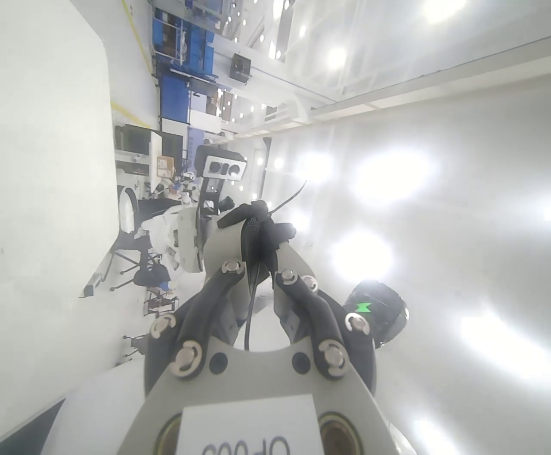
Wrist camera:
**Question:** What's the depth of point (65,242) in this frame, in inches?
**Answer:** 15.5 inches

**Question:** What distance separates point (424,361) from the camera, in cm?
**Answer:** 334.0 centimetres

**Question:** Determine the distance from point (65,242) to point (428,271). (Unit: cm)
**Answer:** 458.2 centimetres

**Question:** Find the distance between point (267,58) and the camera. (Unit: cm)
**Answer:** 450.3 centimetres

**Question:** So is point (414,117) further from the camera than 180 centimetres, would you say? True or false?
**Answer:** true

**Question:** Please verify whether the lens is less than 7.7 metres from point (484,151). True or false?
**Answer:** true

